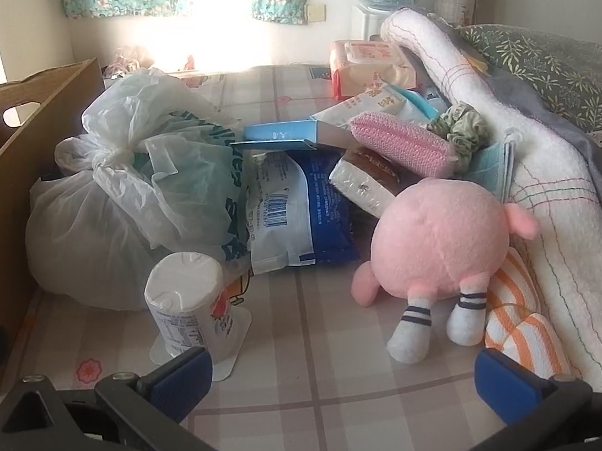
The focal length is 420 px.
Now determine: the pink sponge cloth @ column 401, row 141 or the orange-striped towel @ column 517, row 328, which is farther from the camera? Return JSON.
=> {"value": "pink sponge cloth"}
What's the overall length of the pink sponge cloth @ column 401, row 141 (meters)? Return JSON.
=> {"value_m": 0.087}
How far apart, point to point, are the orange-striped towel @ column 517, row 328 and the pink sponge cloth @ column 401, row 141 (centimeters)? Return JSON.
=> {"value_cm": 16.4}
